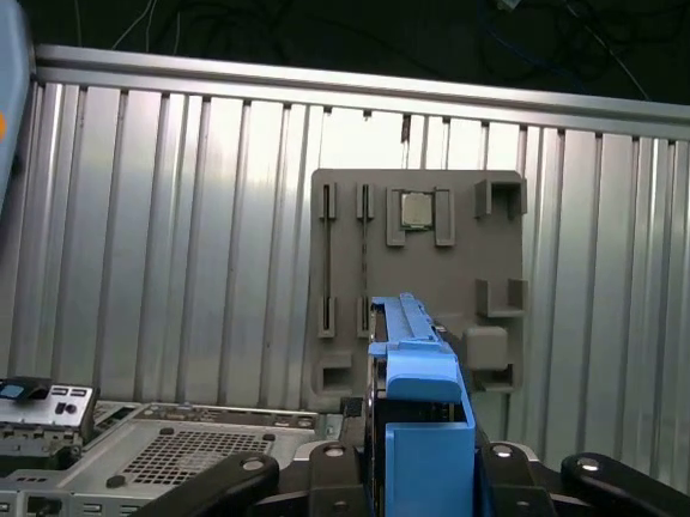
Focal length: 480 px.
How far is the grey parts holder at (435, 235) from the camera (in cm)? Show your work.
Actual span ≈ 20.1 cm
Edge pixels: (309, 290), (526, 290)
Span in pixels = 526 − 309 = 217 px
Depth = focal length × actual span ÷ span in pixels = 480 × 20.1 ÷ 217 = 44.5 cm
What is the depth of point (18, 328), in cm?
44.4
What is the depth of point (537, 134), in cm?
47.6
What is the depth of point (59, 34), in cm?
127.4
